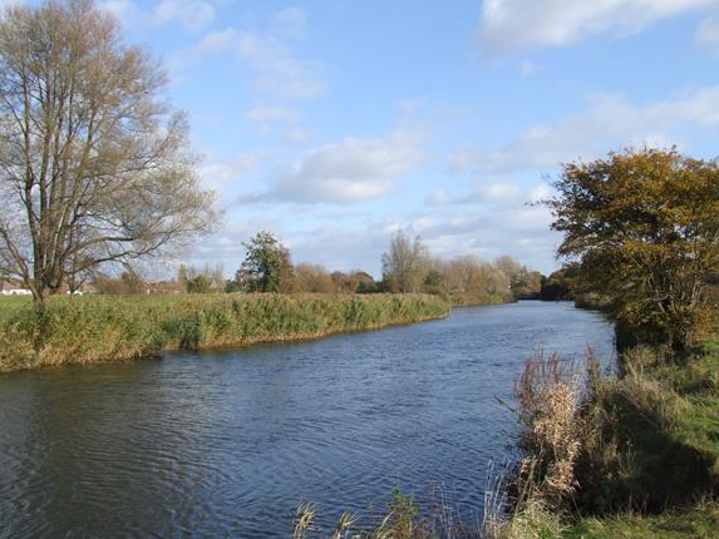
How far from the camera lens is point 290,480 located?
390 inches

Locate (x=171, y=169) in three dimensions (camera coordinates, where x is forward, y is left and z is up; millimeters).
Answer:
(26353, 7823, 4142)

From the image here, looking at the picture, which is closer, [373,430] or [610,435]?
[610,435]

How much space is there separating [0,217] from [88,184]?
11.0 feet

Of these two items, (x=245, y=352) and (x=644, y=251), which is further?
(x=245, y=352)

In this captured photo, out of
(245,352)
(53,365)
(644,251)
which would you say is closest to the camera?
(644,251)

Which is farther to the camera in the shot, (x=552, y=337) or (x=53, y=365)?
(x=552, y=337)

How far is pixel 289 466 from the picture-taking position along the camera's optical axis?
1062cm

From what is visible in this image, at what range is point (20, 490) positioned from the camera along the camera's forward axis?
30.9ft

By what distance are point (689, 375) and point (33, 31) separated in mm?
24536

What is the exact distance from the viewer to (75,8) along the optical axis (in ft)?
81.2

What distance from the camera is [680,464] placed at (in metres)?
7.89

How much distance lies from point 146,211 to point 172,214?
3.44 ft

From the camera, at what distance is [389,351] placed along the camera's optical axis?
1147 inches

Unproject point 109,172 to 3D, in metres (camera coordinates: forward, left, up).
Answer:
(24.89, 9.80, 3.81)

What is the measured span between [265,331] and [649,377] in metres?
24.6

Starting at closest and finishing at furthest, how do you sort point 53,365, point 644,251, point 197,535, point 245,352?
point 197,535 → point 644,251 → point 53,365 → point 245,352

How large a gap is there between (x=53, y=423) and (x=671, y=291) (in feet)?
51.4

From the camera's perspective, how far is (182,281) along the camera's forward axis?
5502 centimetres

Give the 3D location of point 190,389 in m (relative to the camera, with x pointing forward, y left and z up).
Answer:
(18.56, 4.96, -3.51)

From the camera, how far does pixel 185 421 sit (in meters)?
14.2

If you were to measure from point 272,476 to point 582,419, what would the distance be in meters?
4.90

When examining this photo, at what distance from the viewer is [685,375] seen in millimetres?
12171
